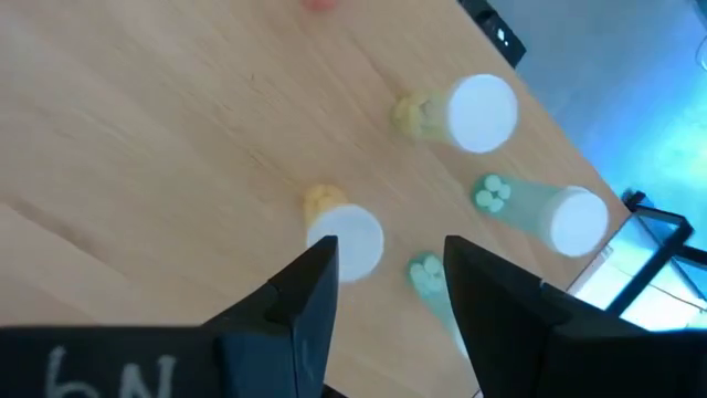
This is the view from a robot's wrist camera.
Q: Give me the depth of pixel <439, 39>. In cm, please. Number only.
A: 16.9
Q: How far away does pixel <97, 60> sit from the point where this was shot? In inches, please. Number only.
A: 5.5
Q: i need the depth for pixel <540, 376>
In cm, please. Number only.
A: 6.1
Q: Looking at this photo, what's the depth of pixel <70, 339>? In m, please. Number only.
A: 0.035
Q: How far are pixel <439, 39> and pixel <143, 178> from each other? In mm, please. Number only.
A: 148
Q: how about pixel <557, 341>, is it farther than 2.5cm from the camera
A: Yes.
